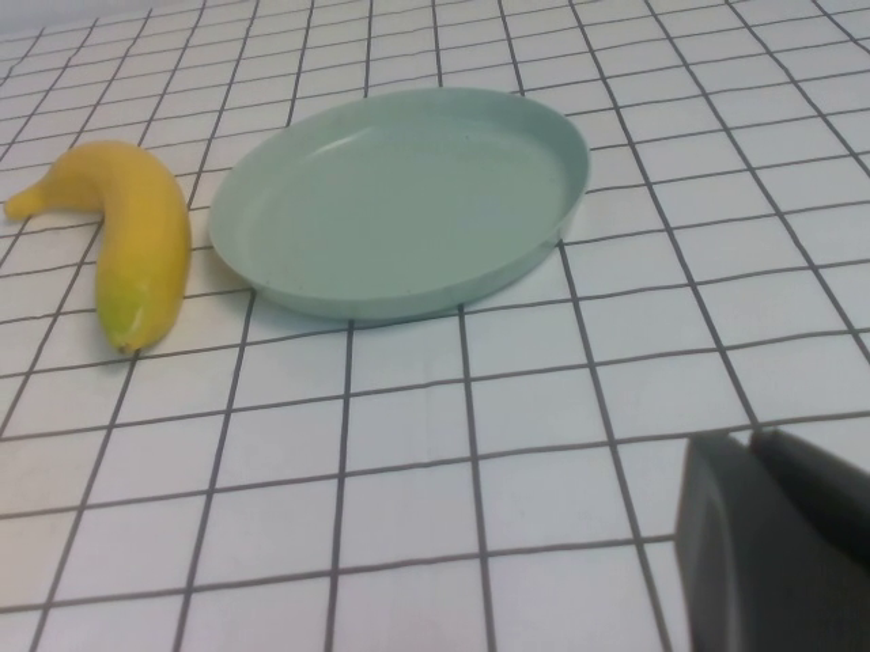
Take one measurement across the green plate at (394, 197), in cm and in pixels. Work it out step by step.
Physical size ~ 17.4 cm
Edge pixels: (214, 249), (591, 162)
Size in pixels = sqrt((591 - 214)**2 + (249 - 162)**2) = 387 px
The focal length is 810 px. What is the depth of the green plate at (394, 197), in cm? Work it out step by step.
Distance = focal length * physical size / size in pixels = 810 * 17.4 / 387 = 36.4 cm
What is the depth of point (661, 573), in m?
0.24
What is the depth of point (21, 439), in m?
0.32
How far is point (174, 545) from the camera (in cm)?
27.1
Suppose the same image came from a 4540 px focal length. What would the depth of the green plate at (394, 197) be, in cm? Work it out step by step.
Distance = focal length * physical size / size in pixels = 4540 * 17.4 / 387 = 204.1 cm
